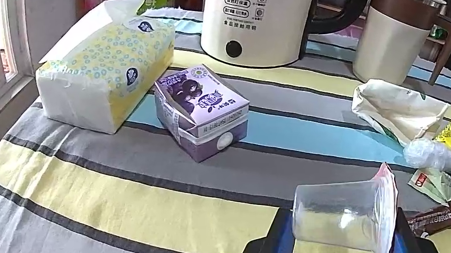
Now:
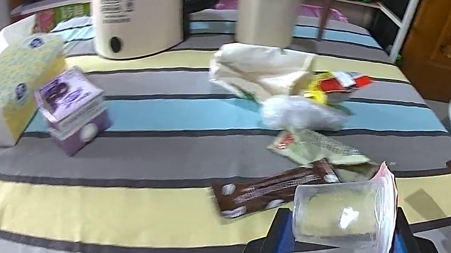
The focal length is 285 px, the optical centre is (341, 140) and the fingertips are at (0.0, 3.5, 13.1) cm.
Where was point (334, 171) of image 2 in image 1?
out of view
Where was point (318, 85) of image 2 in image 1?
out of view
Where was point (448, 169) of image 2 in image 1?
out of view
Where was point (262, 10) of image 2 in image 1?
[391, 48]
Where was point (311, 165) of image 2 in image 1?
[448, 204]
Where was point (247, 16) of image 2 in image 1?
[372, 50]
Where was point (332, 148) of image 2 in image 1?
out of view
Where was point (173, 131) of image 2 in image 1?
[315, 154]
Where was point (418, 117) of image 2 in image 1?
out of view
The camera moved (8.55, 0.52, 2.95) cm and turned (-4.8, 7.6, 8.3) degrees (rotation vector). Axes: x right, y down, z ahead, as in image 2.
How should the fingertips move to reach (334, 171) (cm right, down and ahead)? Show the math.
Same point in image 1: out of view, so can't triangulate
Depth by eye ≈ 20.9 cm
Right of the camera = (x − centre x) × depth / focal length = (334 − 341) × 20.9 / 285 = -0.5 cm
Down from the camera = (y − centre y) × depth / focal length = (171 − 140) × 20.9 / 285 = 2.3 cm
From the fingertips = (right, down, depth) − fingertips = (-0.5, 2.3, 20.9) − (0.0, 3.5, 13.1) = (-0.5, -1.2, 7.8) cm
Between the fingers? no
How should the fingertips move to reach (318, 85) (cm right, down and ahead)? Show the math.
Same point in image 1: out of view, so can't triangulate
Depth by eye ≈ 22.7 cm
Right of the camera = (x − centre x) × depth / focal length = (318 − 341) × 22.7 / 285 = -1.8 cm
Down from the camera = (y − centre y) × depth / focal length = (85 − 140) × 22.7 / 285 = -4.4 cm
From the fingertips = (right, down, depth) − fingertips = (-1.8, -4.4, 22.7) − (0.0, 3.5, 13.1) = (-1.8, -7.9, 9.6) cm
Between the fingers? no
